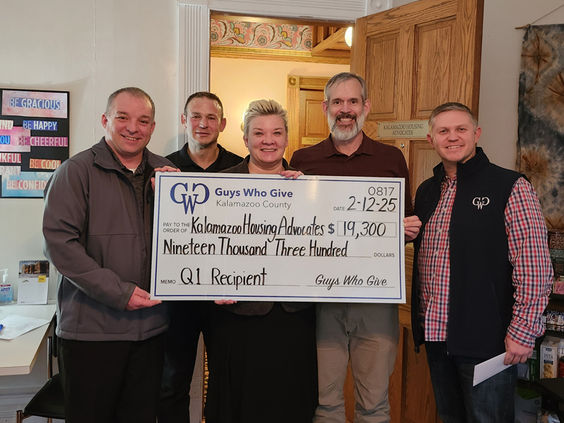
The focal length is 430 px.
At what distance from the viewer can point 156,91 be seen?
2623 millimetres

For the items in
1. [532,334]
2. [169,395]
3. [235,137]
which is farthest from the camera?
[235,137]

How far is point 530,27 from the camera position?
2729 millimetres

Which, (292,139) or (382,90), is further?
(292,139)

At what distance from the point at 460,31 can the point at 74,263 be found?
2.20m

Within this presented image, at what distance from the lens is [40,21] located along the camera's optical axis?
2.47 m

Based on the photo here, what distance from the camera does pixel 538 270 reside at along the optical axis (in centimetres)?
153

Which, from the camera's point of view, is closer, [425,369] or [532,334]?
[532,334]

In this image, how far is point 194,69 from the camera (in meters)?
2.62

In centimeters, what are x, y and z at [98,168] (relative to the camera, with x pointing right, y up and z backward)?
(-70, 16, -162)

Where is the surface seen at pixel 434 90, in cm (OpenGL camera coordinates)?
(86, 68, -244)

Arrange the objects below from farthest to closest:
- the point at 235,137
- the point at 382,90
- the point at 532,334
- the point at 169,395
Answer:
the point at 235,137
the point at 382,90
the point at 169,395
the point at 532,334

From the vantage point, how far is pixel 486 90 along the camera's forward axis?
2.88 metres

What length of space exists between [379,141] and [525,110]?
0.95 meters

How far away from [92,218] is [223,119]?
1020mm

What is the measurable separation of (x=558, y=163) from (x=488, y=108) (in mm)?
553

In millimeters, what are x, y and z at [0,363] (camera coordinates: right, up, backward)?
(-1117, -601, -1690)

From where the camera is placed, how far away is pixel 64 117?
251 centimetres

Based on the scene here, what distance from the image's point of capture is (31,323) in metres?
2.12

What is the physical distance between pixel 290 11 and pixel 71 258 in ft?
6.62

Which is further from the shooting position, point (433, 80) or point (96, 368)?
point (433, 80)

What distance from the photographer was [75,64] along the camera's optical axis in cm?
252

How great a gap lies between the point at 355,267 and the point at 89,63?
2.00 meters
